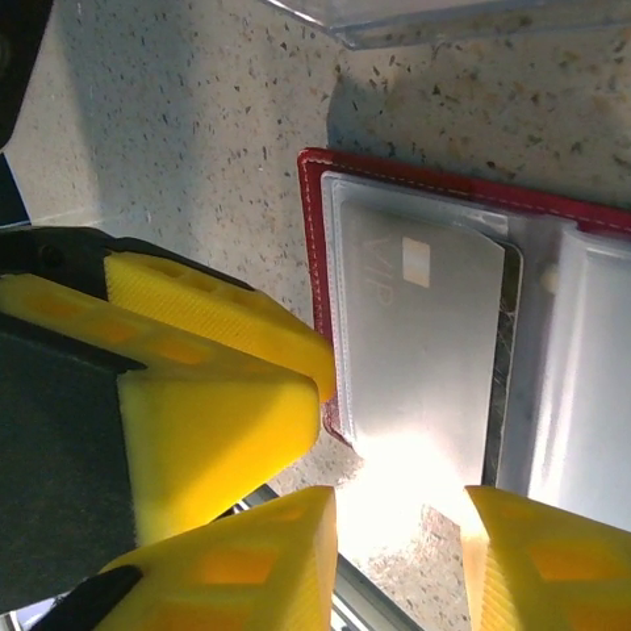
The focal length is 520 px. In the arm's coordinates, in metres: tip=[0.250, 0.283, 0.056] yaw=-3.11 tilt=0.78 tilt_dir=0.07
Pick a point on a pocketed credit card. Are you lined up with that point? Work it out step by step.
Pocketed credit card: pixel (422, 330)
Spot straight below the gripper: (519, 414)
Offset right in the picture ≈ -0.029 m
Offset up in the picture ≈ 0.011 m
Picture right, in the arm's axes = (cos(yaw), sin(yaw)) = (cos(-3.11), sin(-3.11)) = (-1.000, -0.032)
Picture up, in the arm's axes = (-sin(yaw), cos(yaw)) = (0.032, -1.000)
Move = offset right * picture right + offset up * picture up = -0.029 * (-1.000, -0.032) + 0.011 * (0.032, -1.000) = (0.029, -0.010) m
Goal = tip + move = (0.250, 0.283) + (0.029, -0.010) = (0.279, 0.273) m
Length of the move = sqrt(0.029^2 + (-0.010)^2) = 0.031 m
Lined up (within 0.02 m)? 0.031 >= 0.02, so no
